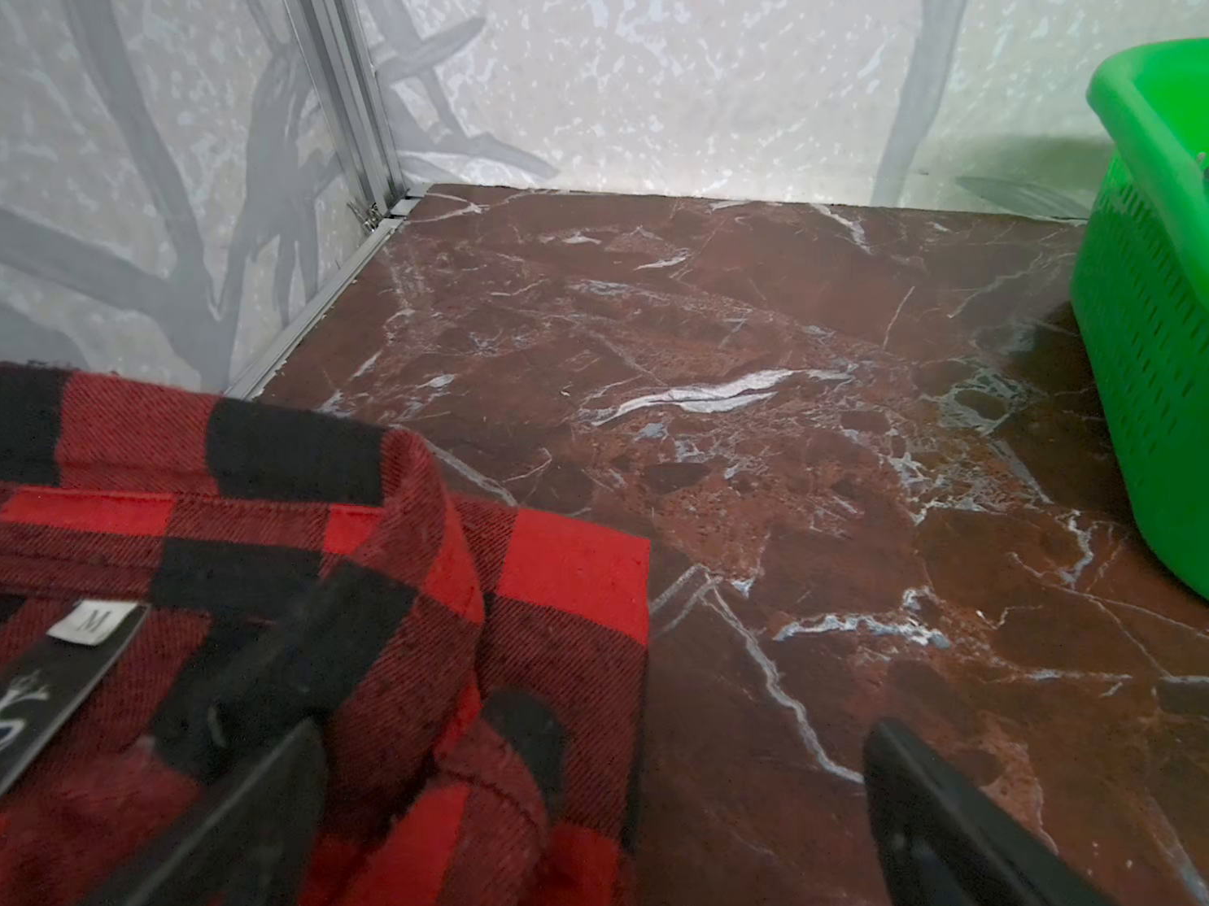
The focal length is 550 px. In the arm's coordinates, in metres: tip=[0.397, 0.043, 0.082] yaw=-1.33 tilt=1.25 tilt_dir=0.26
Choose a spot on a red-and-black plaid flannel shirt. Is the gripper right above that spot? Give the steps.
Red-and-black plaid flannel shirt: at (14, 491)
Going straight down, the gripper lands at: (595, 794)
Gap right in the picture: about -0.129 m
Gap up in the picture: about 0.049 m
Picture right, in the arm's axes = (cos(yaw), sin(yaw)) = (cos(-1.33), sin(-1.33)) = (0.238, -0.971)
Picture up, in the arm's axes = (-sin(yaw), cos(yaw)) = (0.971, 0.238)
Move = gap right * picture right + gap up * picture up = -0.129 * (0.238, -0.971) + 0.049 * (0.971, 0.238) = (0.017, 0.137) m
Goal = tip + move = (0.397, 0.043) + (0.017, 0.137) = (0.414, 0.180) m
Length of the move = sqrt(0.017^2 + 0.137^2) = 0.138 m
Lined up (within 0.02 m)? 0.138 >= 0.02, so no
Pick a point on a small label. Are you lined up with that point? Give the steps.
Small label: at (95, 616)
Going straight down, the gripper lands at: (595, 794)
Gap right in the picture: about -0.102 m
Gap up in the picture: about 0.026 m
Picture right, in the arm's axes = (cos(yaw), sin(yaw)) = (cos(-1.33), sin(-1.33)) = (0.238, -0.971)
Picture up, in the arm's axes = (-sin(yaw), cos(yaw)) = (0.971, 0.238)
Move = gap right * picture right + gap up * picture up = -0.102 * (0.238, -0.971) + 0.026 * (0.971, 0.238) = (0.001, 0.105) m
Goal = tip + move = (0.397, 0.043) + (0.001, 0.105) = (0.398, 0.148) m
Length of the move = sqrt(0.001^2 + 0.105^2) = 0.105 m
Lined up (within 0.02 m)? 0.105 >= 0.02, so no
